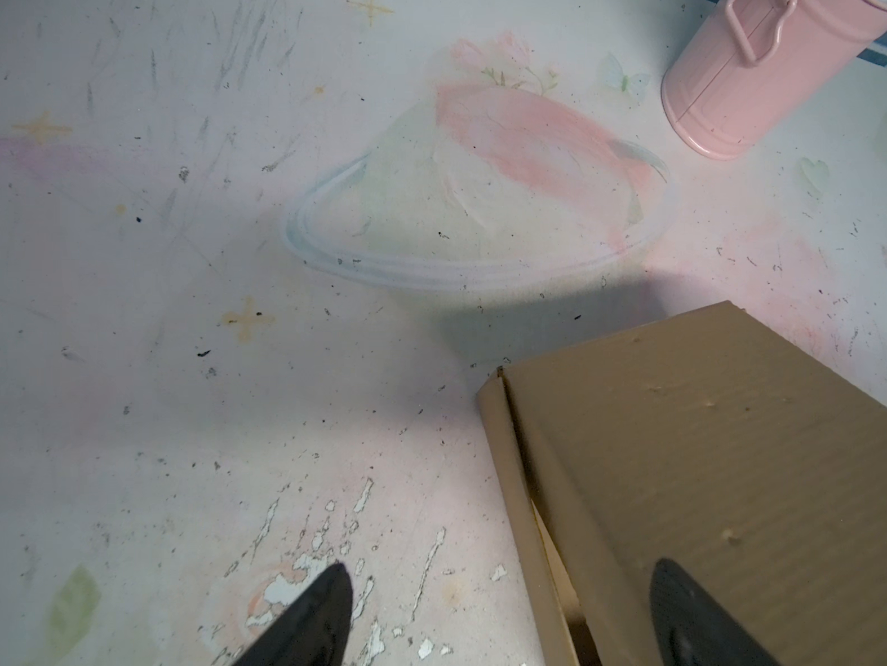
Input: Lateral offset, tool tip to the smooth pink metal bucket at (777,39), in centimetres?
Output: Estimate: 17.4 cm to the right.
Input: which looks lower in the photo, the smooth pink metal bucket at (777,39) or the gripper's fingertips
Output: The gripper's fingertips are lower in the photo.
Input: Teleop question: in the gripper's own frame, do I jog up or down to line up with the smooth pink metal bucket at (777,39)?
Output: The gripper should go up.
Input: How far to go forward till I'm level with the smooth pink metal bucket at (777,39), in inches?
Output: 8.9 in or so.
